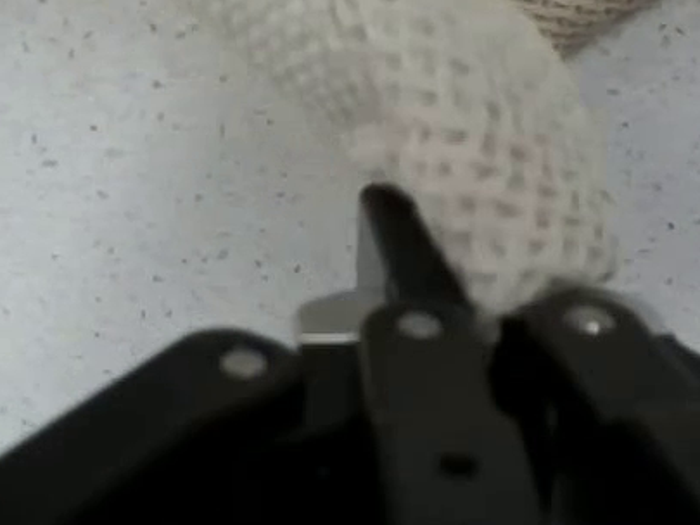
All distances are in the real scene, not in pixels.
The direct distance between pixel (194, 126) and pixel (89, 316) works out to 7 centimeters.
The distance between the lens and pixel (574, 347) is 13 centimeters.
The Euclidean distance from pixel (346, 239) to pixel (396, 451) measures 25 centimeters.
The distance from the camera to pixel (89, 316) is 36 centimeters.
Pixel (111, 422) lies at a distance from pixel (574, 347) of about 5 centimeters.
